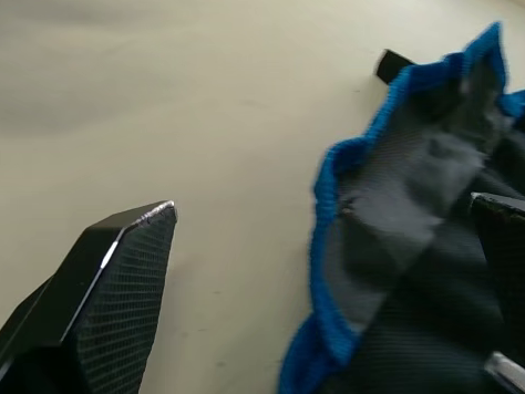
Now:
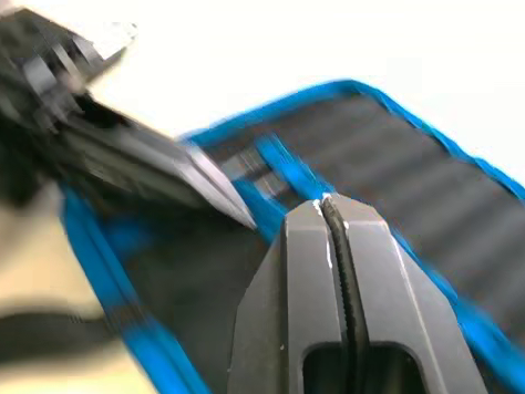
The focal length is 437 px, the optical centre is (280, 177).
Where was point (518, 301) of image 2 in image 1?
out of view
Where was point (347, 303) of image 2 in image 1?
on the gripper
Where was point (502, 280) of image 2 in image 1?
out of view
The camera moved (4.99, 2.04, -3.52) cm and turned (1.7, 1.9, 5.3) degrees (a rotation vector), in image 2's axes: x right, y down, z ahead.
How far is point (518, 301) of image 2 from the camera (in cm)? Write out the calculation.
Same point in image 1: out of view, so can't triangulate
Depth ≈ 15.5 cm
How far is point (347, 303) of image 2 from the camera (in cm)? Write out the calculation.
Same point in image 1: it moves with the camera, so can't triangulate
Depth ≈ 6.3 cm
